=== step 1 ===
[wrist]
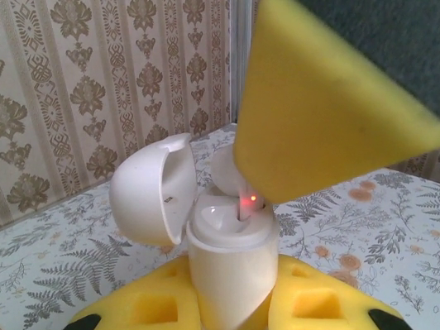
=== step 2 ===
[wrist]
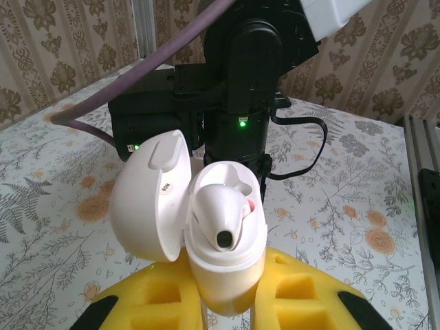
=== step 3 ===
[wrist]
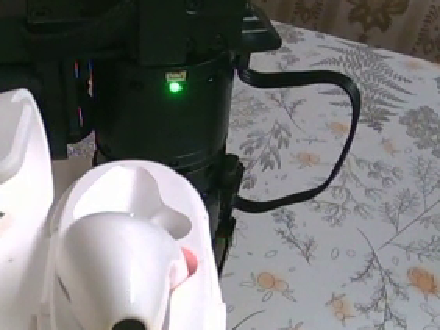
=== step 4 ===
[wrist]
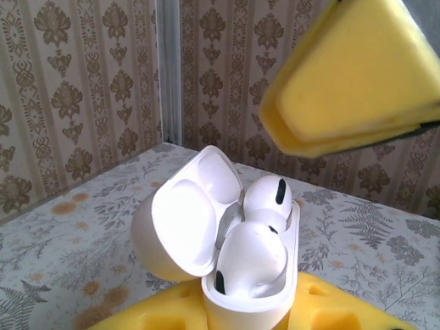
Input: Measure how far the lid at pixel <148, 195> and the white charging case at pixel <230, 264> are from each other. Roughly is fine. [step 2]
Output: Around 24 millimetres
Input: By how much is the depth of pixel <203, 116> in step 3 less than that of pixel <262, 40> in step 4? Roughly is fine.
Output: 490 millimetres
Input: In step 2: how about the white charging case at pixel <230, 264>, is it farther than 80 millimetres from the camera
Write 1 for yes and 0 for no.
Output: 0
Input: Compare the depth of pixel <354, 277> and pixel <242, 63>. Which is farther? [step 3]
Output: Pixel <354, 277>
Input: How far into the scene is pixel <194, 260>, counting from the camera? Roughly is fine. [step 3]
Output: Around 73 millimetres
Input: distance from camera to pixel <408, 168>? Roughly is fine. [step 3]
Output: Around 522 millimetres
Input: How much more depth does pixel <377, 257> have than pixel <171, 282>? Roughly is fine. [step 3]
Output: Around 374 millimetres
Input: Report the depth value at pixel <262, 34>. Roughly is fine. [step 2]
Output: Around 149 millimetres
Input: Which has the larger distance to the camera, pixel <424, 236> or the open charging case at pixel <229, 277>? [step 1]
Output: Pixel <424, 236>
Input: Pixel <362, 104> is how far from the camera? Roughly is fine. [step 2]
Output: Around 662 millimetres
